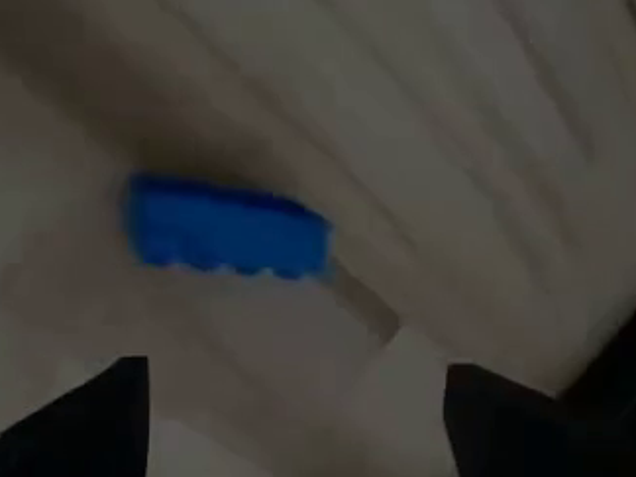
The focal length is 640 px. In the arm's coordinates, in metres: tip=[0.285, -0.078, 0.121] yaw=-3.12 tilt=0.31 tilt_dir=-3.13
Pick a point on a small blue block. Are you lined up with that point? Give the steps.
Small blue block: pixel (205, 224)
Where the gripper would land: (180, 225)
Offset right in the image ≈ 0.007 m
Offset up in the image ≈ 0.000 m
Image right, in the arm's axes = (cos(yaw), sin(yaw)) = (cos(-3.12), sin(-3.12)) = (-1.000, -0.022)
Image up, in the arm's axes = (-sin(yaw), cos(yaw)) = (0.022, -1.000)
Move = offset right × image right + offset up × image up = 0.007 × (-1.000, -0.022) + 0.000 × (0.022, -1.000) = (-0.007, 0.000) m
Goal = tip + move = (0.285, -0.078) + (-0.007, 0.000) = (0.278, -0.078) m
Length of the move = √((-0.007)² + 0.000²) = 0.007 m
Lined up (within 0.02 m)? 0.007 < 0.02, so yes
